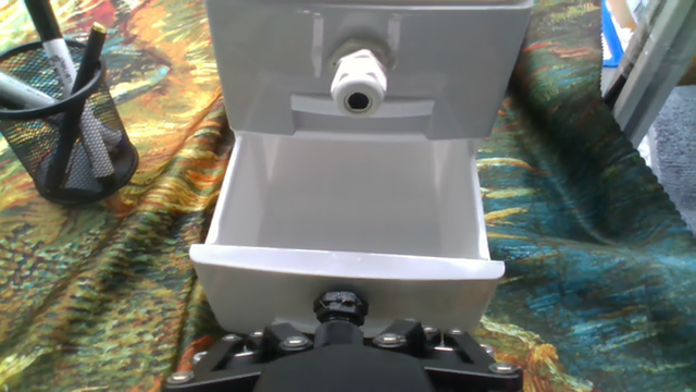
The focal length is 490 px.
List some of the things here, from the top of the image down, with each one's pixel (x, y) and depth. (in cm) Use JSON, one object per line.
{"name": "marker pen", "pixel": [45, 21], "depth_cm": 34.7}
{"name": "marker pen", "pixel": [14, 94], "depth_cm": 34.5}
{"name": "black mesh pen holder", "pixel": [76, 148], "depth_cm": 38.1}

